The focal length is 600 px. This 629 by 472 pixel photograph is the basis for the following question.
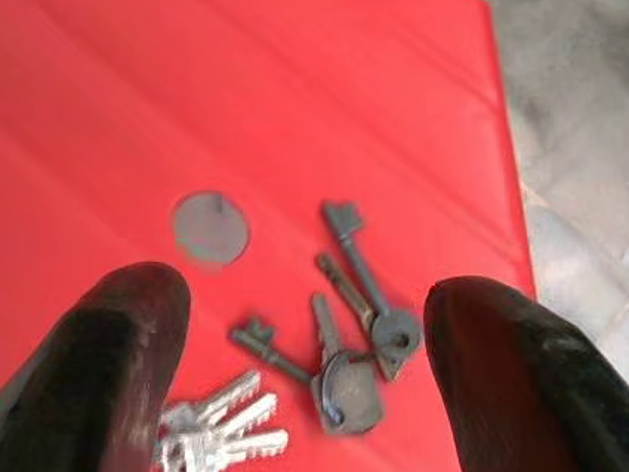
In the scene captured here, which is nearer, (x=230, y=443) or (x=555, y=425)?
(x=555, y=425)

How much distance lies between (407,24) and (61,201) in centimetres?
16.8

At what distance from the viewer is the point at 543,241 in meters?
0.723

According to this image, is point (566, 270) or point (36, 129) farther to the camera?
point (566, 270)

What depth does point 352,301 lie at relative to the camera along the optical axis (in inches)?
9.36

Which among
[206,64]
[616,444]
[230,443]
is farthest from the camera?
[206,64]

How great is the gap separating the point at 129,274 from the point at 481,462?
56 mm

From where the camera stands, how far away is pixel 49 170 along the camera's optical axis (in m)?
0.238

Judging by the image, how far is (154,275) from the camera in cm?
8.9

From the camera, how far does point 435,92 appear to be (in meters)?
0.262

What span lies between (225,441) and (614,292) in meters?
0.628

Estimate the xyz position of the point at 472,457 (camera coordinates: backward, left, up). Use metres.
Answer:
(-0.085, -0.022, -0.031)

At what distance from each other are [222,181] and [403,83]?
0.293 feet

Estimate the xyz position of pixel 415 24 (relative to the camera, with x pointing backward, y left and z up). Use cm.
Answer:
(-26.9, -4.4, 9.4)

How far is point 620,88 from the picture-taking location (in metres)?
0.776

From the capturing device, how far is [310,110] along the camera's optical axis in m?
0.254

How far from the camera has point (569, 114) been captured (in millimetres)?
762
